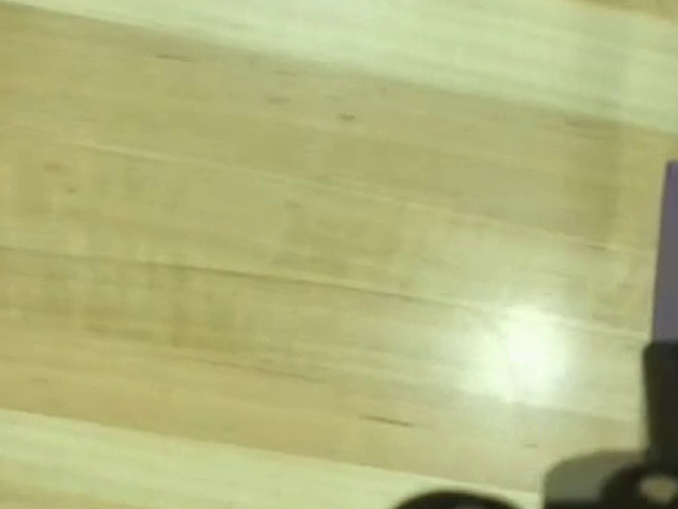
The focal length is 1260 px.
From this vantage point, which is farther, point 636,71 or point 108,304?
point 108,304

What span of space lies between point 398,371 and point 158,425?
6.4 cm

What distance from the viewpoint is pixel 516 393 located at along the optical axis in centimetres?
31.8

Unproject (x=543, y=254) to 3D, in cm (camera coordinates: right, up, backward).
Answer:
(4.9, 0.0, -30.1)

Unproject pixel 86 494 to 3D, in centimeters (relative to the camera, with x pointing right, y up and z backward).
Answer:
(-6.4, -6.3, -35.0)

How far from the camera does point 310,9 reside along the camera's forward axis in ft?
0.943

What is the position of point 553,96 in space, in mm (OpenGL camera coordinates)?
(49, 36, -285)

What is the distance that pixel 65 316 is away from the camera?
1.079 ft

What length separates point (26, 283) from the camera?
1.073 feet

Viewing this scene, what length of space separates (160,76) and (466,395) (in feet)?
0.346

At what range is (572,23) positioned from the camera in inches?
10.95

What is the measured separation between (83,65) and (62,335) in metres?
0.070

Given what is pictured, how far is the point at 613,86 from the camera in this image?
0.925ft

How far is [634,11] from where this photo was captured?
0.900 ft

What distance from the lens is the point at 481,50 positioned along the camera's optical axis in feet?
0.933

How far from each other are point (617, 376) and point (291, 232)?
8.8 cm

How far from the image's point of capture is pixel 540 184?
295 mm

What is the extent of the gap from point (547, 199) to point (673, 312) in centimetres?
12.0

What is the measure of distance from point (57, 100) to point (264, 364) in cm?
7.8

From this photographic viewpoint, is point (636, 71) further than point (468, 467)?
No
